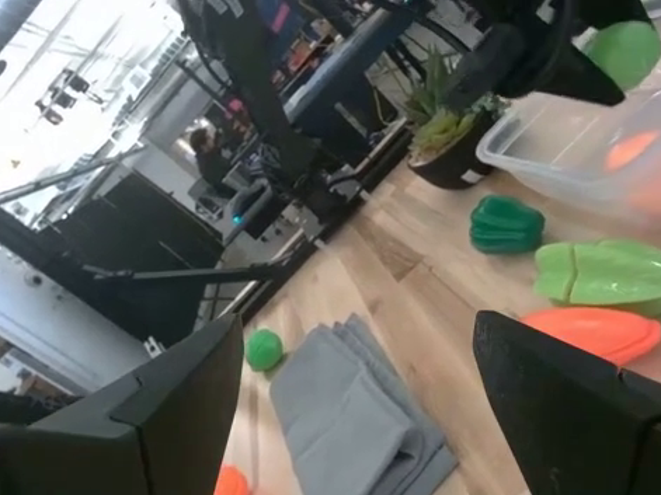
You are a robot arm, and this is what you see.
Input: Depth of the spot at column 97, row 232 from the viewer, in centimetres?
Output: 460.1
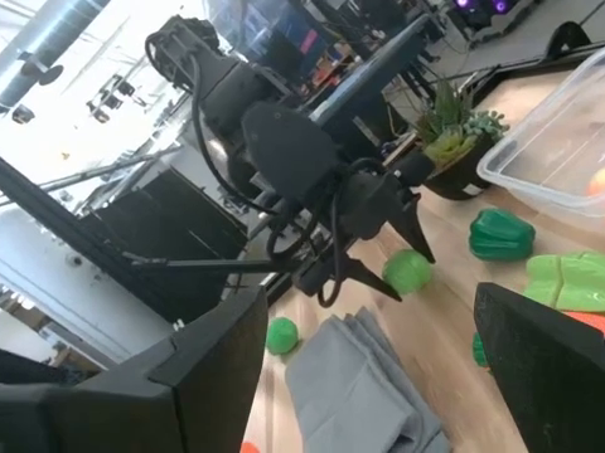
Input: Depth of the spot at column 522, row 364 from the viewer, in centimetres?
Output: 8.0
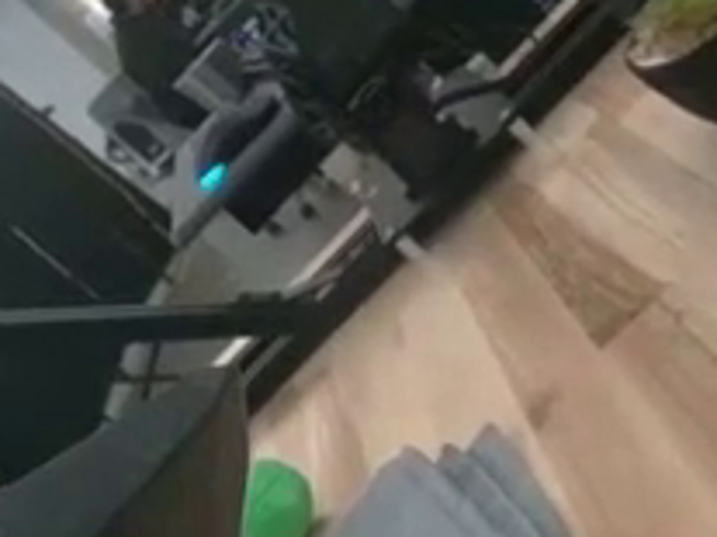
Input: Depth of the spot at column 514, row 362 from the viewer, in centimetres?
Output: 53.5
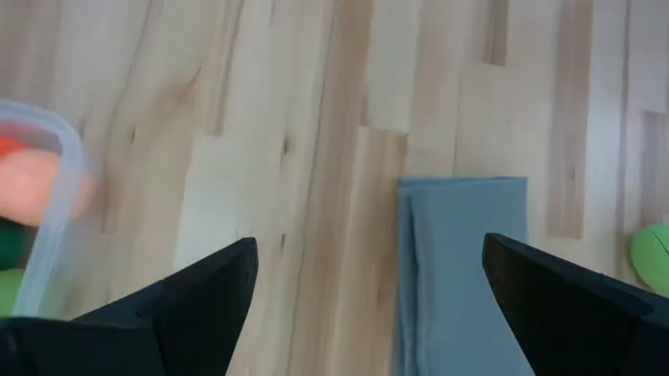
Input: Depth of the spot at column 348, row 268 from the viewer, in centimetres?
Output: 27.6
